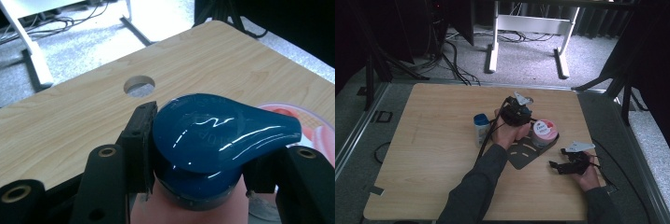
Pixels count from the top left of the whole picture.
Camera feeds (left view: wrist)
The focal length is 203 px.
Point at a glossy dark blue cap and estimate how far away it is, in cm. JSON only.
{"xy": [220, 135], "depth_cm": 7.5}
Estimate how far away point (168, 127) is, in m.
0.080
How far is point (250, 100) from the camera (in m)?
0.300
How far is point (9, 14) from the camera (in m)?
1.183
